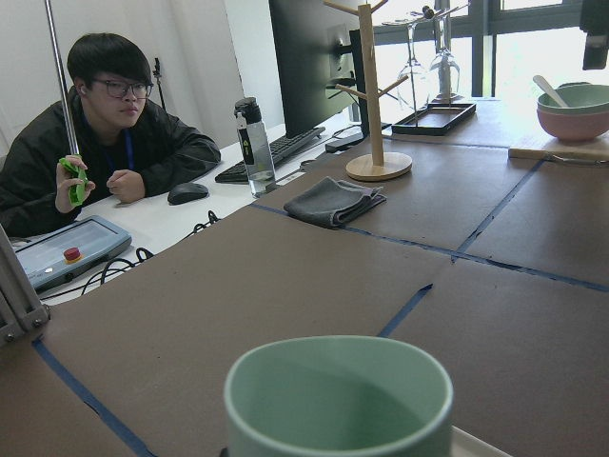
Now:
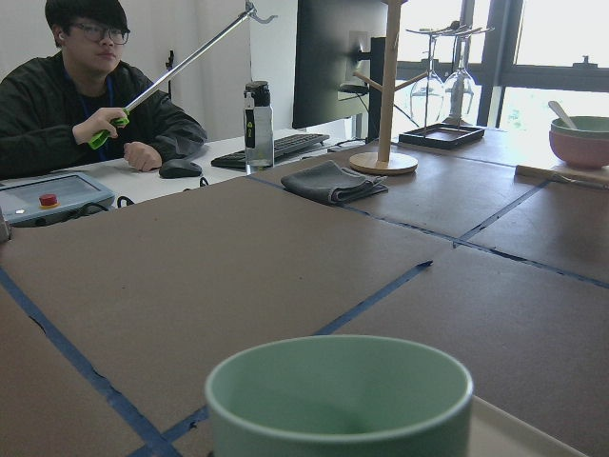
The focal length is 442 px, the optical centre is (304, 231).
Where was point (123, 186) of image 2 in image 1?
[137, 221]
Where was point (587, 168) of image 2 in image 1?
[579, 141]
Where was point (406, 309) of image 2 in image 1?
[412, 344]
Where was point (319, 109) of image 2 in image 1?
[310, 111]
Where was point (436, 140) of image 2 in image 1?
[428, 128]
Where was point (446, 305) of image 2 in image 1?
[448, 333]
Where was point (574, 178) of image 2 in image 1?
[566, 156]
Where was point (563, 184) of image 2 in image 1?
[556, 163]
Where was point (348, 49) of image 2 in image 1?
[329, 47]
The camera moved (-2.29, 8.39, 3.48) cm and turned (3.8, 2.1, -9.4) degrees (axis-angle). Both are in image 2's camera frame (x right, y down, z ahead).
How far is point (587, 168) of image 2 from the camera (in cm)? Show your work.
In image 1: (579, 141)
Lens distortion: small
Corrected for the turn = (579, 141) rotated by (-3.8, -2.1, 9.4) degrees = (563, 216)
Disparity in y = 216 − 168 = 48 px
Pixels from centre = 216 − 231 = -15 px
Depth = (focal length × move down − pixels from centre × move ahead) ÷ disparity = (442 × 8.39 − (-15) × 3.48) ÷ 48 = (3708.38 − (-52.2)) ÷ 48 = 3760.58 ÷ 48 = 78.3 cm
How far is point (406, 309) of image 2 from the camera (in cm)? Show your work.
In image 1: (412, 344)
Lens distortion: small
Corrected for the turn = (412, 344) rotated by (-3.8, -2.1, 9.4) degrees = (375, 390)
Disparity in y = 390 − 309 = 81 px
Pixels from centre = 390 − 231 = 159 px
Depth = (focal length × move down − pixels from centre × move ahead) ÷ disparity = (442 × 8.39 − 159 × 3.48) ÷ 81 = (3708.38 − 553.32) ÷ 81 = 3155.06 ÷ 81 = 39.0 cm
